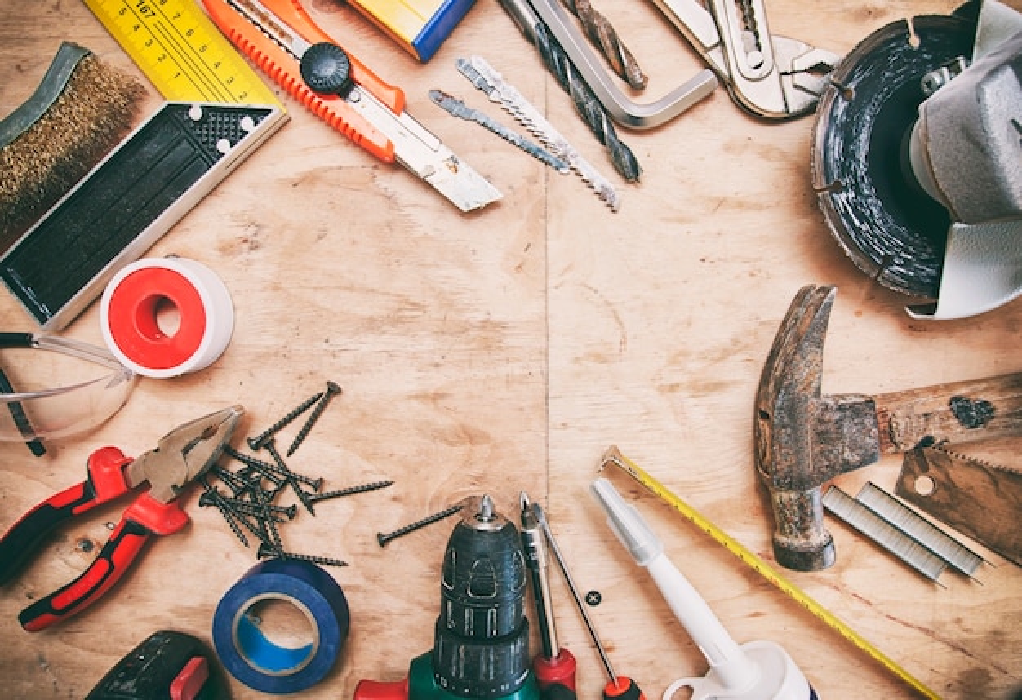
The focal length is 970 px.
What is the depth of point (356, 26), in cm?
40.4
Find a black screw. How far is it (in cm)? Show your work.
Pixel: (293, 555)
Edges: (260, 550), (346, 565)
Span in pixels = √((346 − 260)² + (565 − 550)²) = 87 px
Real span ≈ 3.6 cm
Distance = focal length × real span ÷ span in pixels = 970 × 3.6 ÷ 87 = 40.1 cm
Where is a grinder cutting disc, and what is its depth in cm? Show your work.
Pixel: (880, 152)
Edges: (880, 283), (897, 22)
Span in pixels = √((897 − 880)² + (283 − 22)²) = 262 px
Real span ≈ 10.2 cm
Distance = focal length × real span ÷ span in pixels = 970 × 10.2 ÷ 262 = 37.8 cm
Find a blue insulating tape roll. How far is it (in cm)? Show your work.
Pixel: (260, 648)
Edges: (232, 674), (332, 576)
Span in pixels = √((332 − 232)² + (674 − 576)²) = 140 px
Real span ≈ 5.5 cm
Distance = focal length × real span ÷ span in pixels = 970 × 5.5 ÷ 140 = 38.1 cm
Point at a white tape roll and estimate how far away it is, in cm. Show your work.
Pixel: (167, 317)
Edges: (100, 314), (232, 318)
Span in pixels = √((232 − 100)² + (318 − 314)²) = 132 px
Real span ≈ 5.3 cm
Distance = focal length × real span ÷ span in pixels = 970 × 5.3 ÷ 132 = 38.9 cm
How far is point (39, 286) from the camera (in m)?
0.395
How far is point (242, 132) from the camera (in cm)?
39.3
